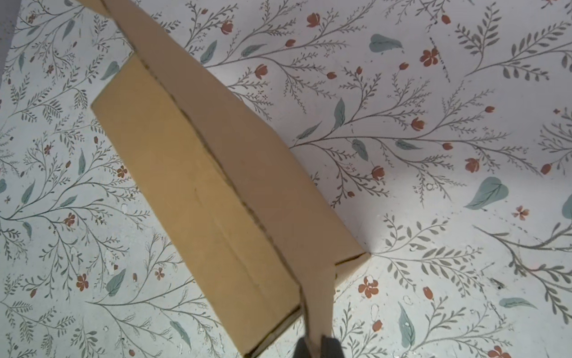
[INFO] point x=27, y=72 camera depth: 19.4 inches
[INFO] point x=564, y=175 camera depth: 8.4 inches
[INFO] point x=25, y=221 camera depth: 17.1 inches
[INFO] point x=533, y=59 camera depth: 9.3 inches
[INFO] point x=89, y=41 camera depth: 17.8 inches
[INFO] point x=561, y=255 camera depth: 8.1 inches
